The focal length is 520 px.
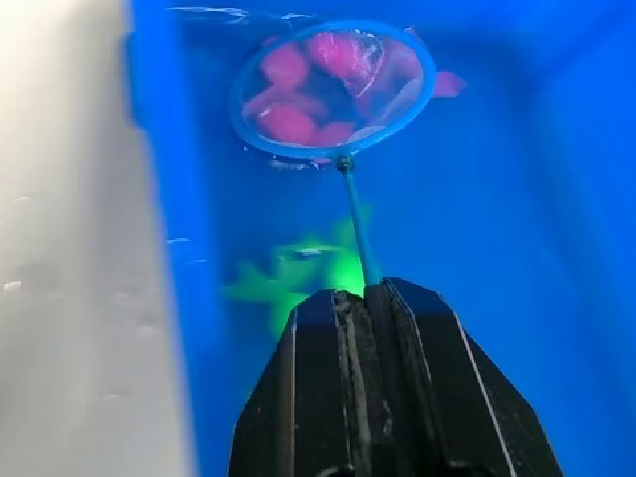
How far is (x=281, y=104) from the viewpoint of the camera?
0.613 ft

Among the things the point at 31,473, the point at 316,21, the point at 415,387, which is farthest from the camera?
the point at 316,21

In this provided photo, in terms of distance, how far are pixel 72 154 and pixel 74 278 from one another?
0.158ft

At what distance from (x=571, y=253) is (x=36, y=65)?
0.756 ft

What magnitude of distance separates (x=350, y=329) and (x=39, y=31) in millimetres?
199

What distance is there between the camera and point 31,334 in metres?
0.17

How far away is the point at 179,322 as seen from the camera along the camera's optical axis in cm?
10.6

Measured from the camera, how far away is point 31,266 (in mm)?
177

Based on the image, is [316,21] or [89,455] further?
[316,21]

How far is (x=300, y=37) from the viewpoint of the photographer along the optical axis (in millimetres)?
189

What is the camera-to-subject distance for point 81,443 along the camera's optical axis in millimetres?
161

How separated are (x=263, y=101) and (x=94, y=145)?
67mm

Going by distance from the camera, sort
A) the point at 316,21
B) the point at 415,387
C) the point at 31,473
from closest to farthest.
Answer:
the point at 415,387 → the point at 31,473 → the point at 316,21

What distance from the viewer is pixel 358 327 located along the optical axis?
0.07 m

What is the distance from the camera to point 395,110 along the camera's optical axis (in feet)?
0.59

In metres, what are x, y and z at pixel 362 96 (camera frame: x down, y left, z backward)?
(-0.050, -0.016, -0.187)

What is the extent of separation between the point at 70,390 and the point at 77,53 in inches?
5.12

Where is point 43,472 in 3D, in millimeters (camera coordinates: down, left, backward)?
(71, 83, -156)

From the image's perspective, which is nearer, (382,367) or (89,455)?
(382,367)

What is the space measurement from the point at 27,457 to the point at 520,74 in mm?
253

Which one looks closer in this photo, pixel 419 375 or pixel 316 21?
pixel 419 375

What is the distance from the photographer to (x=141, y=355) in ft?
0.57

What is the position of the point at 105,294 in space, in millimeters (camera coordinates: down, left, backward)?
(19, 73, -180)
